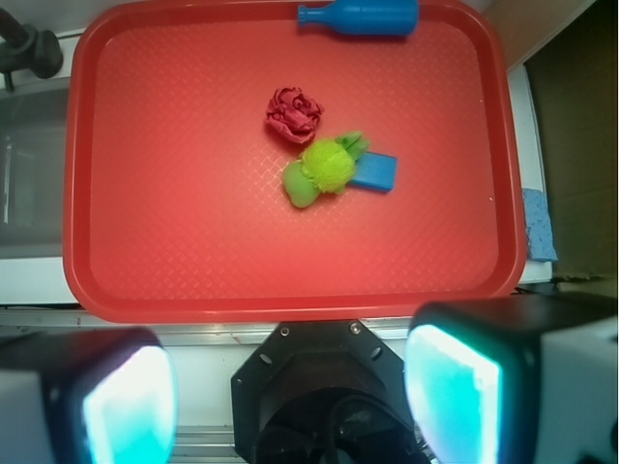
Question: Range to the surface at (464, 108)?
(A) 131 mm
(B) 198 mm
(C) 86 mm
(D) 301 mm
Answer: (D) 301 mm

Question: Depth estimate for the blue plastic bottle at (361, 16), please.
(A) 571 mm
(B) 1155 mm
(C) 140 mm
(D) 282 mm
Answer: (D) 282 mm

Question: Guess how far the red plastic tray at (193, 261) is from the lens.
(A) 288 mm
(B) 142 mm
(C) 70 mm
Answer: (A) 288 mm

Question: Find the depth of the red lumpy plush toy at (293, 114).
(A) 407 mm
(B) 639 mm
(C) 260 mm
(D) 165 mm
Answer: (C) 260 mm

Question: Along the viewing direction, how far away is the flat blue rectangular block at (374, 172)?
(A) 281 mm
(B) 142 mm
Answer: (A) 281 mm

